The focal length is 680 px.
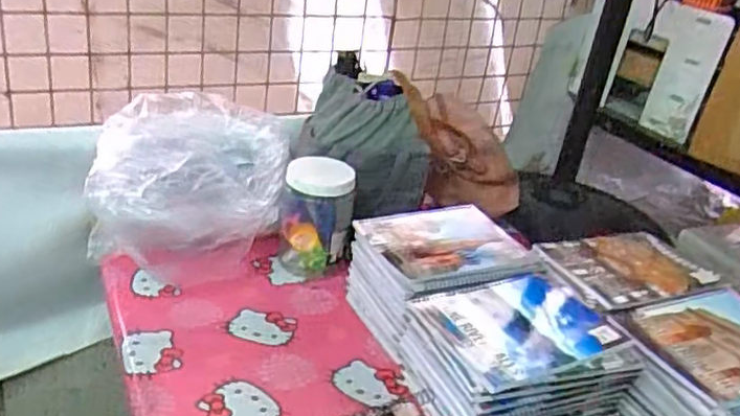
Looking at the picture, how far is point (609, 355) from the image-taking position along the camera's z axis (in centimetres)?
73.0

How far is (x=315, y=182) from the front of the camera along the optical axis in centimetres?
93.1

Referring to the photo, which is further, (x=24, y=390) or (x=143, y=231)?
(x=24, y=390)

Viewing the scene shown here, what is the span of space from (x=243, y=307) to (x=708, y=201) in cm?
121.0

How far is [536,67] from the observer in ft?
4.396

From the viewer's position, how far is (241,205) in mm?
884

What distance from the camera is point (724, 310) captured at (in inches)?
31.97

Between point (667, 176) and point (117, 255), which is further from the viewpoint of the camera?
point (667, 176)

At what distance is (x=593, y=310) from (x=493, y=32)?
642 millimetres

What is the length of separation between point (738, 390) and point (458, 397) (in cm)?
27.7

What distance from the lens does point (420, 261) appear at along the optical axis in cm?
83.5

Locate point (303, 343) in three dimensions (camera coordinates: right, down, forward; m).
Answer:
(-0.085, 0.170, 0.845)

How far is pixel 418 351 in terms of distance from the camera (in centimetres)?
77.6

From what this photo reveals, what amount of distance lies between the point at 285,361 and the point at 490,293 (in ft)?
0.844

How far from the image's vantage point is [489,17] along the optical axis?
4.075ft

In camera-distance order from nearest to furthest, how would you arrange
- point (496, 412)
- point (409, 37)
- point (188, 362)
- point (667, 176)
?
point (496, 412)
point (188, 362)
point (409, 37)
point (667, 176)

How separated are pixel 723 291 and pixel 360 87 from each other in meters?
0.555

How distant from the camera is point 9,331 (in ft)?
3.267

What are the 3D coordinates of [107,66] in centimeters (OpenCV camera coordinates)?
(-39.0, -21.0, 97.8)

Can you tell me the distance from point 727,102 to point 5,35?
3.535 feet

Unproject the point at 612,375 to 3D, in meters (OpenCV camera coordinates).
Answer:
(0.250, 0.174, 0.724)

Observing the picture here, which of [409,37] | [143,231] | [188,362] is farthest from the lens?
[409,37]
